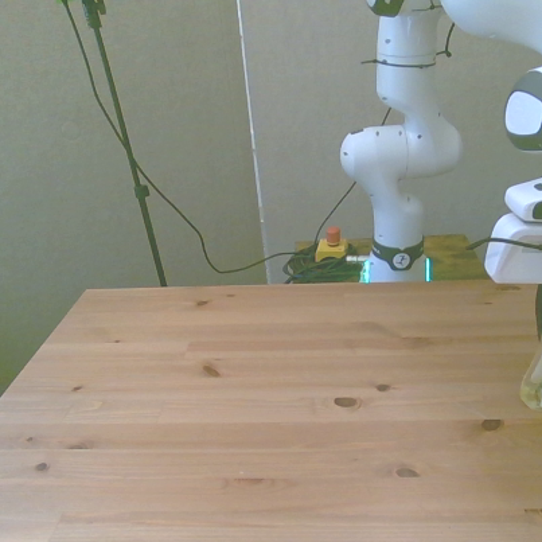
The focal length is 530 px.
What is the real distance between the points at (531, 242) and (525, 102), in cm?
15.5
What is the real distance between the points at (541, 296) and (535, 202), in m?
0.13
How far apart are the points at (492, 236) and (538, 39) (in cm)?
30.2
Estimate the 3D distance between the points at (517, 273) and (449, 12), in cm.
38.4
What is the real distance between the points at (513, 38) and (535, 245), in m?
0.32
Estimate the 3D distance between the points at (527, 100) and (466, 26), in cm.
20.9
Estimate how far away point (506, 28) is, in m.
0.71
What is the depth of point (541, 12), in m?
0.68
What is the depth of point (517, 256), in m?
0.61
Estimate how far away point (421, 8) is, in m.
0.85
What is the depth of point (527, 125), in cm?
59.3
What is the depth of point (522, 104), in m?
0.60
